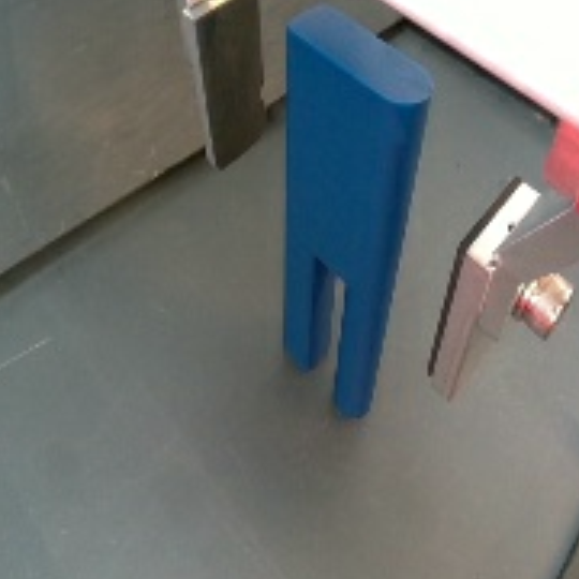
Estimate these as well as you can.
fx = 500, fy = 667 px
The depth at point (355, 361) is 0.167 metres.
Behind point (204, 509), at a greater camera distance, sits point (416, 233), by 0.073 metres.
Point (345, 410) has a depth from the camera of 0.184 metres.
